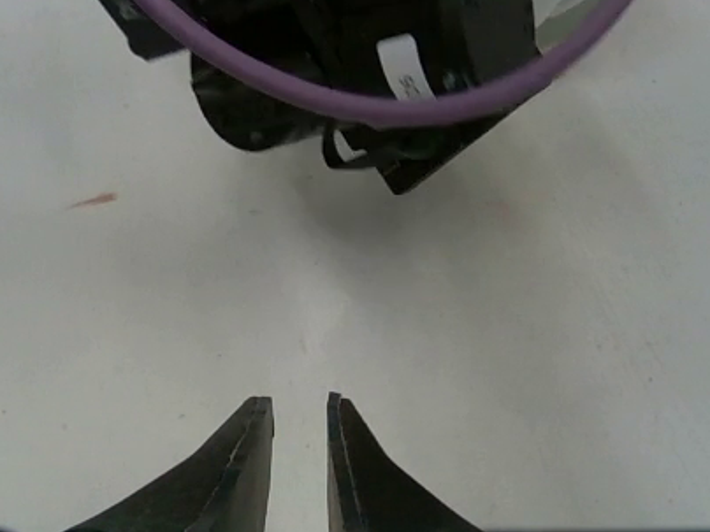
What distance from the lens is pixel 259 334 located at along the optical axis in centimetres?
39.9

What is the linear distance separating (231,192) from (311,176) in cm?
5.5

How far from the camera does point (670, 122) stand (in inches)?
19.21

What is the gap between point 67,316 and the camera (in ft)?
1.336

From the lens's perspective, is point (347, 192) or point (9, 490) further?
point (347, 192)

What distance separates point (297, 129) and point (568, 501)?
227mm

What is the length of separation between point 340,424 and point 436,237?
1.043 ft

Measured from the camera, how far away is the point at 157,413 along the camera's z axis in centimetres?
37.1

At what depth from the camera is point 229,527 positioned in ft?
0.300

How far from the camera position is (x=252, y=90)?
257mm

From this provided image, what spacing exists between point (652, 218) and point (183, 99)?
332 mm

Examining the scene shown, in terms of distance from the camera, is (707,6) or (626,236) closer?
(626,236)

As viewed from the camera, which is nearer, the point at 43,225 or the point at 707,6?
the point at 43,225

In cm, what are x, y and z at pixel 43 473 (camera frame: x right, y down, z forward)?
(-16.7, 11.1, 35.2)

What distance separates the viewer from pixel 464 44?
21.4 cm

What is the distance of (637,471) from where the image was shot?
34.9 cm

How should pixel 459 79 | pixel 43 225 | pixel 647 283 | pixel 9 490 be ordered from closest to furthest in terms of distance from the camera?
pixel 459 79 → pixel 9 490 → pixel 647 283 → pixel 43 225

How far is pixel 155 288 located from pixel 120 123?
0.488ft

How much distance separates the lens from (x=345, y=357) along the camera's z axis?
0.389m

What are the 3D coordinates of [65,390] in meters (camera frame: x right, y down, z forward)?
(-0.165, 0.071, 0.379)

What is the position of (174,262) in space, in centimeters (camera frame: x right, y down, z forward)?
(-11.3, -0.2, 42.9)

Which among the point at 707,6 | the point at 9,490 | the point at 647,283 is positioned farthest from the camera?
the point at 707,6

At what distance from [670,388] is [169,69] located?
0.409 m
